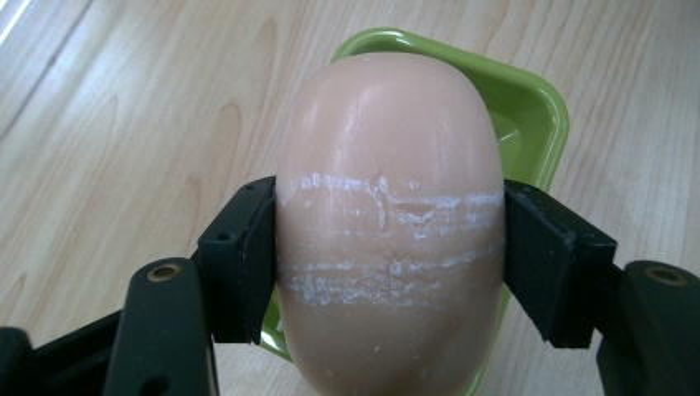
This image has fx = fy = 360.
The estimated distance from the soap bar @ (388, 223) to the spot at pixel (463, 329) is 2.8cm.
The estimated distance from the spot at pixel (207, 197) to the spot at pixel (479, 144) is 13.6cm.
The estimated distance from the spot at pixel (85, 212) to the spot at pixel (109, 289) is 4.2cm.
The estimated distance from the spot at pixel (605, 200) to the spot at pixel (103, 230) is 23.2cm.
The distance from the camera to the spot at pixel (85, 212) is 17.8cm.
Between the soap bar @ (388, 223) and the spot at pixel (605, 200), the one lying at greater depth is the spot at pixel (605, 200).
